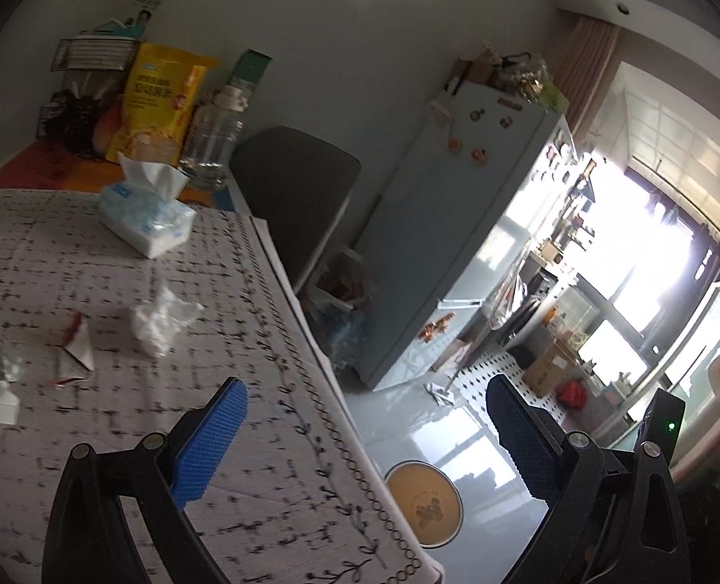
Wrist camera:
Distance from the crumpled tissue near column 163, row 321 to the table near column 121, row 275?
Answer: ~12.0 centimeters
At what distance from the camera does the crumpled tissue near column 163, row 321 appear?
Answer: ~23.7 centimeters
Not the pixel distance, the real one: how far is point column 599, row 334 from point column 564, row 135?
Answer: ~241.3 centimeters
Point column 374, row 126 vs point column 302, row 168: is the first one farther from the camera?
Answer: yep
